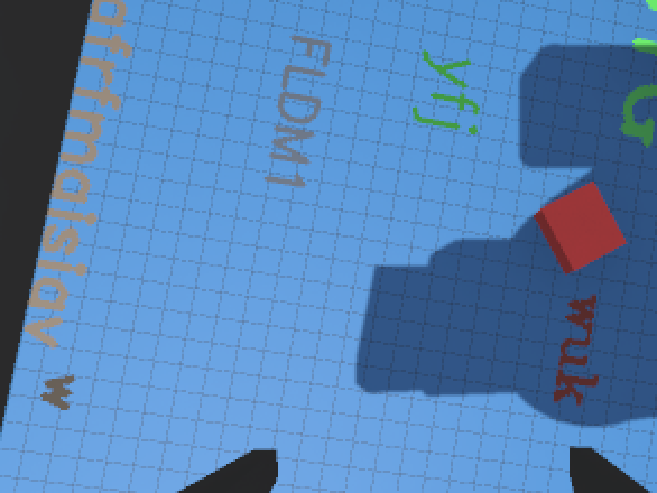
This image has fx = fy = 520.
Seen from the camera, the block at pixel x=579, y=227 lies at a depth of 158 mm.
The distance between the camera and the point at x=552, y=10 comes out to 182 mm.
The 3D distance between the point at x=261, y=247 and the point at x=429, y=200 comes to 59 mm.
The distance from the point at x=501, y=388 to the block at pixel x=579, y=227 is 61 mm.
